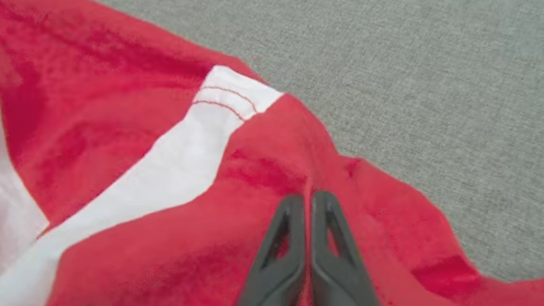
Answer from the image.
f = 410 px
A string stretched from the garment at column 102, row 86 to point column 60, row 206 would measure 4.9 centimetres.
The direct distance between point column 262, row 290 and point column 374, row 117 works out to 12.0 centimetres.
Comparing the garment at column 102, row 86 and point column 262, row 290, the smaller distance from the camera belongs to point column 262, row 290.
Weighing point column 60, row 206 against point column 173, row 146 for camera distance, the nearer is point column 173, row 146.
Between point column 448, row 6 and point column 374, row 117, the one that comes first in depth is point column 374, row 117.
